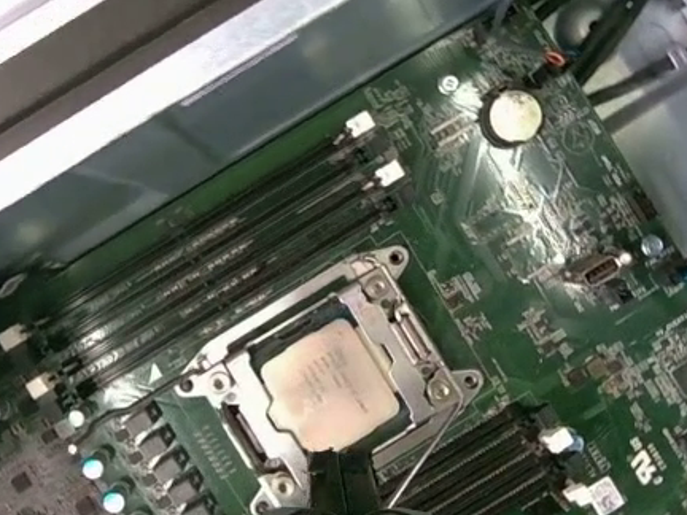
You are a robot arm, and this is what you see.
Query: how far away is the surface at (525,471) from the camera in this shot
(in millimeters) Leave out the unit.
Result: 247
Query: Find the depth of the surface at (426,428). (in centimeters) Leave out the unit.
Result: 24.6
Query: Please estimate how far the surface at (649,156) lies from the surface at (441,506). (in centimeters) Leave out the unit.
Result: 16.3
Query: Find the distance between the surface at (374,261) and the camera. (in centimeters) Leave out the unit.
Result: 23.9
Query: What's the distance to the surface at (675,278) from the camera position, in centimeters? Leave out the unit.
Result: 24.0
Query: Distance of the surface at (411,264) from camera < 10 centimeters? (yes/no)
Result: no
